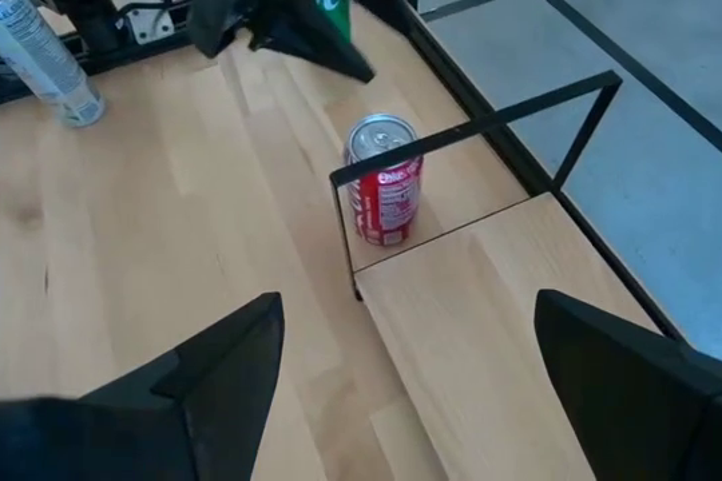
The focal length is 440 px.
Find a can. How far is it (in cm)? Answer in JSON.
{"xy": [10, 24], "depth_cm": 40.7}
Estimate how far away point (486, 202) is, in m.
0.447
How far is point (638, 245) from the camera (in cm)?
129.9
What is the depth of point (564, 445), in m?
0.298
